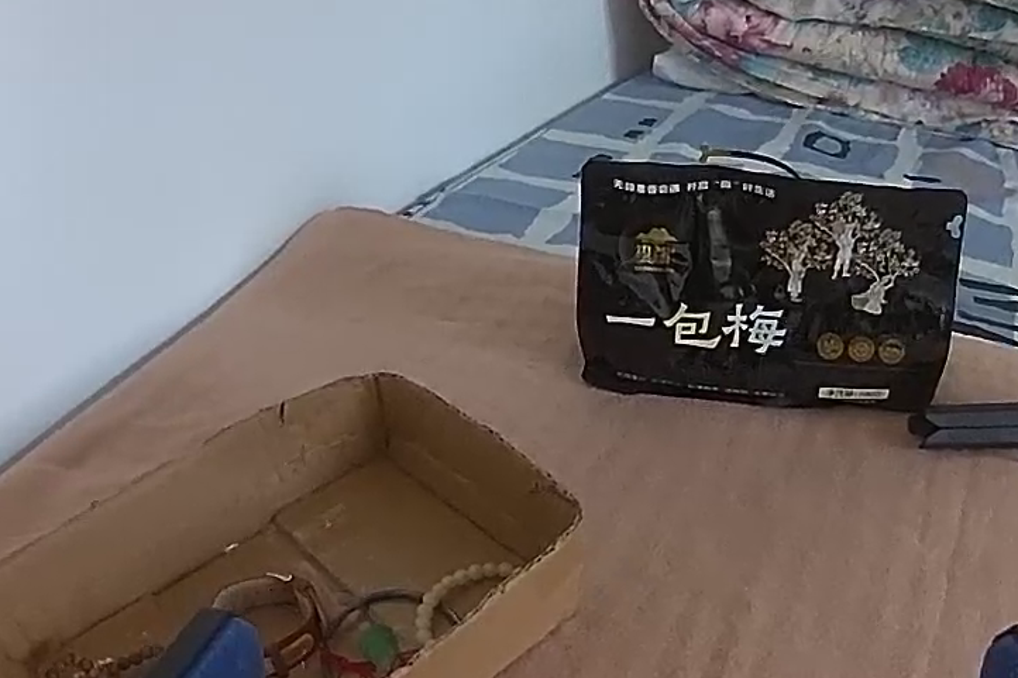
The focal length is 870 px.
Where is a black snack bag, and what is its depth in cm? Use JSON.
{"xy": [728, 284], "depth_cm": 53.2}
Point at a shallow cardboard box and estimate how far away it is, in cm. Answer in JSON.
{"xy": [351, 488], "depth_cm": 46.9}
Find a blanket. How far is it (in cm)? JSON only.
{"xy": [939, 10], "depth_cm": 104.5}
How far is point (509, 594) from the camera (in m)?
0.346
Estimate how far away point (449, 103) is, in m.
0.890
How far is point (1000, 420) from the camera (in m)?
0.512
